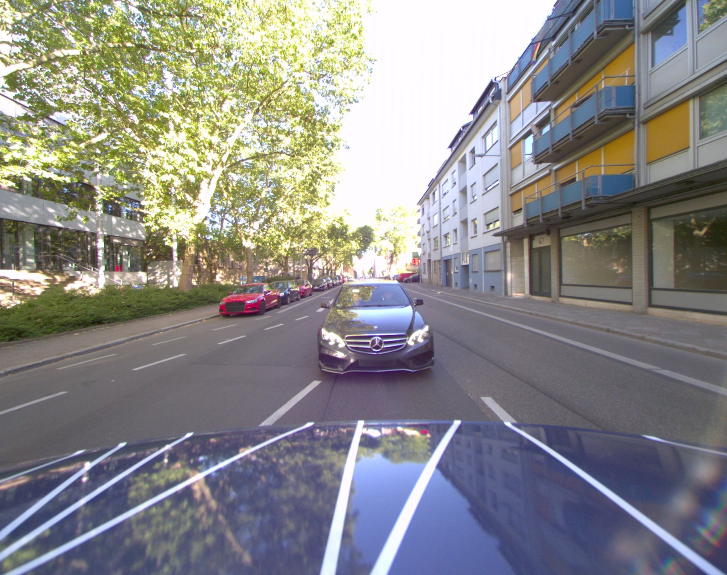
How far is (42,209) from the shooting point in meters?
18.7

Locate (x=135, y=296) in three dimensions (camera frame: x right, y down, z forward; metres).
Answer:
(-9.49, 0.37, 11.79)

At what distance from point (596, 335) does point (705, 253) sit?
1056 cm

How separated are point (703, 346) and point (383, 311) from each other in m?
6.73

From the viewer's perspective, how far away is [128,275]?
25714mm

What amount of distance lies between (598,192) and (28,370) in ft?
50.2

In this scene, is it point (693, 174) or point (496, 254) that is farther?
point (496, 254)

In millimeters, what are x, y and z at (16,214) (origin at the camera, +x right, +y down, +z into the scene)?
(-21464, -4496, 17341)

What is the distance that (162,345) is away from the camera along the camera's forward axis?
7.99m

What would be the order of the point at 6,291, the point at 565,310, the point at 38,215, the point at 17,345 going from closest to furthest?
1. the point at 17,345
2. the point at 565,310
3. the point at 6,291
4. the point at 38,215

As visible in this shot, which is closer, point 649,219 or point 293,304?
point 649,219

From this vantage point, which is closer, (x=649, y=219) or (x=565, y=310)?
(x=649, y=219)

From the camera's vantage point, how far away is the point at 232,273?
168ft

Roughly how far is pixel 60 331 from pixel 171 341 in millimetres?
3093

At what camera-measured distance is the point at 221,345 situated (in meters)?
7.55

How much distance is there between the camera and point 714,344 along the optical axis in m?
6.11

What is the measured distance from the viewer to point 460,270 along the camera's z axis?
86.4ft

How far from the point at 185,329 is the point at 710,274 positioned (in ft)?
72.9

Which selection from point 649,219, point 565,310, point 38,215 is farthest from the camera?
point 38,215

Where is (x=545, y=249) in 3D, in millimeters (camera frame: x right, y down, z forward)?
(8809, -1838, 13820)

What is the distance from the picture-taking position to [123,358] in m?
6.72

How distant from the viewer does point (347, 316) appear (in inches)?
234

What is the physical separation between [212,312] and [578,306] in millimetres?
16649
